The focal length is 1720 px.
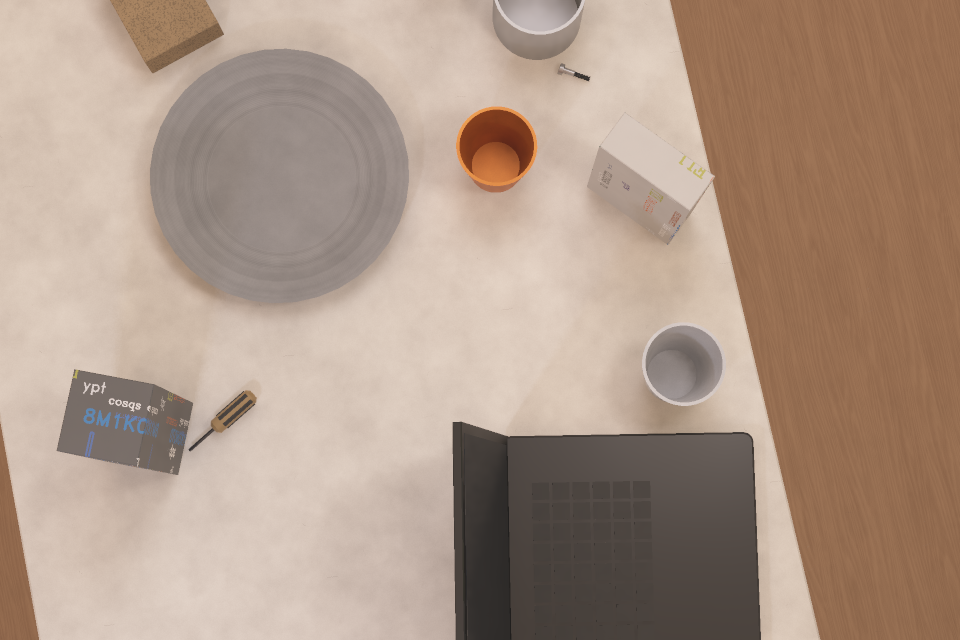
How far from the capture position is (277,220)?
65.16 inches

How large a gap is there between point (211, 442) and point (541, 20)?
51.9 cm

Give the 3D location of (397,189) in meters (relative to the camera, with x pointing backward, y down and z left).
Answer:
(-1.642, -0.125, 0.079)

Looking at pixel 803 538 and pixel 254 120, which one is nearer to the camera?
pixel 254 120

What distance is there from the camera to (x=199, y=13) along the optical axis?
5.391ft

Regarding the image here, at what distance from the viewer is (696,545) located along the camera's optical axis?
5.276 feet

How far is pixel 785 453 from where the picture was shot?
2558 millimetres

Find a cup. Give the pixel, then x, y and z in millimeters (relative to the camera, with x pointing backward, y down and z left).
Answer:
(683, 364), at (-1638, 42, -194)

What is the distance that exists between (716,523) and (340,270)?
1.402 ft

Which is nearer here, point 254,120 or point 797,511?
point 254,120

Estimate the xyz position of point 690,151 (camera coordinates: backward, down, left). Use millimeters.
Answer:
(-1668, -164, -204)

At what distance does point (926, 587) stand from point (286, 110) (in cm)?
135.0

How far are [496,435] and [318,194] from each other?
0.979 feet

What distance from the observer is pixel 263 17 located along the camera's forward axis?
1.685 metres

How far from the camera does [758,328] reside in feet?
8.472

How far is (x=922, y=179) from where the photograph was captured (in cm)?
261.1

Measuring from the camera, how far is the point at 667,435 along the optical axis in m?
1.621
